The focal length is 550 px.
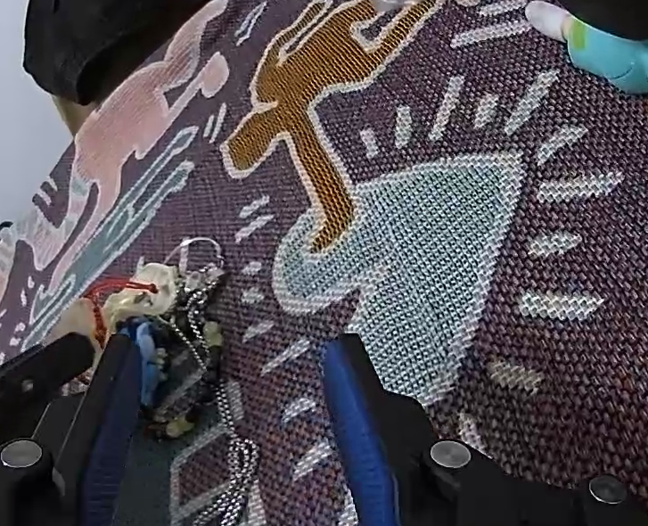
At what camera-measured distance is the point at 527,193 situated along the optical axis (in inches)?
6.83

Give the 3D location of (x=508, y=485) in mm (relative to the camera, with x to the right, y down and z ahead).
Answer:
(30, 35, 79)

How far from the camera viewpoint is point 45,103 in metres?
1.609

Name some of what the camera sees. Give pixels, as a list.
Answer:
- silver chain (228,489)

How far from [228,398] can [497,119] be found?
0.506 feet

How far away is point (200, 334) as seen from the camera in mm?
250

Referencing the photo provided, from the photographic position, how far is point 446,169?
7.93 inches

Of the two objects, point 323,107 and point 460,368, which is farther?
point 323,107

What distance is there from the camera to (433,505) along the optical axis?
79mm

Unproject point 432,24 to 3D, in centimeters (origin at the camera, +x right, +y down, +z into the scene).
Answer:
(5.6, -11.3, 24.5)

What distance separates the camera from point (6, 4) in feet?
4.429

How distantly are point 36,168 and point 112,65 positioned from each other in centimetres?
138.4

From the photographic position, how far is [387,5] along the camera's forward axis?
0.905 feet

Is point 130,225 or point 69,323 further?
point 130,225

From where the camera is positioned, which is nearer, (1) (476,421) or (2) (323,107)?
(1) (476,421)

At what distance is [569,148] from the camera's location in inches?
6.65

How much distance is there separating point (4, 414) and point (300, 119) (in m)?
0.204

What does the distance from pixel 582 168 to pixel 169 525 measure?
20.7cm
